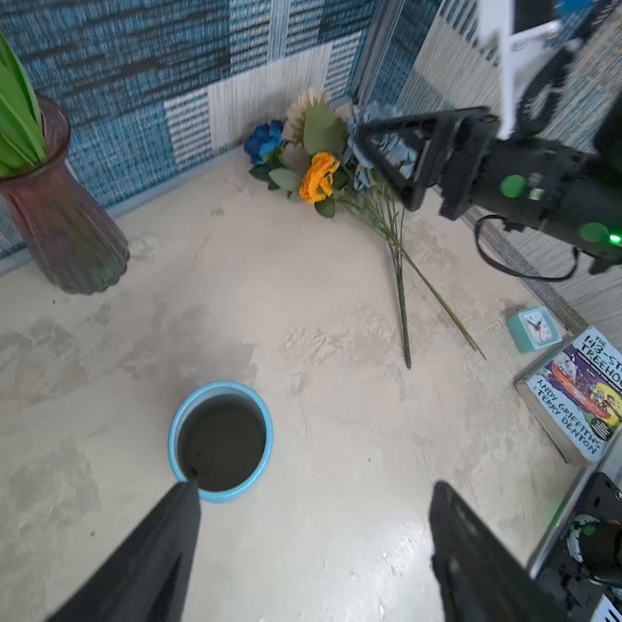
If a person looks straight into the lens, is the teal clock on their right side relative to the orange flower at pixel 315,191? No.
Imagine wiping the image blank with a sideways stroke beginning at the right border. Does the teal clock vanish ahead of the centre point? Yes.
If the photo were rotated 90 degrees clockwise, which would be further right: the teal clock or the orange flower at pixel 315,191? The orange flower.
